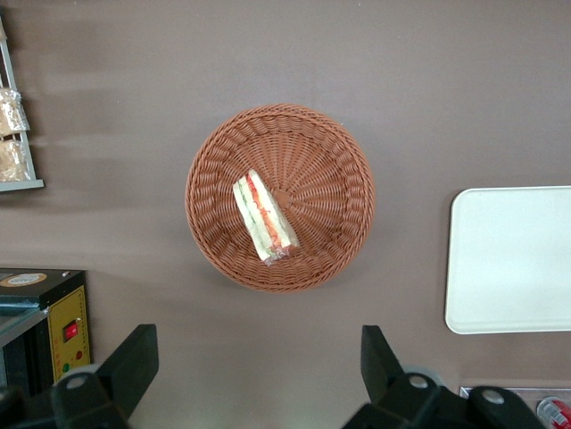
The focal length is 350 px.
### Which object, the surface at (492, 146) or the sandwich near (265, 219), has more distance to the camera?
That's the surface at (492, 146).

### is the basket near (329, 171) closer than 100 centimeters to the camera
Yes.

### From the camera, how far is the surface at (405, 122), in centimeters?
About 56.9 centimeters from the camera.

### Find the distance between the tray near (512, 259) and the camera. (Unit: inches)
It's about 24.0 inches away.

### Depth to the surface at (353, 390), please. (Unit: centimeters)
The depth is 65.5 centimeters.

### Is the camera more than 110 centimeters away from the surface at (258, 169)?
No.

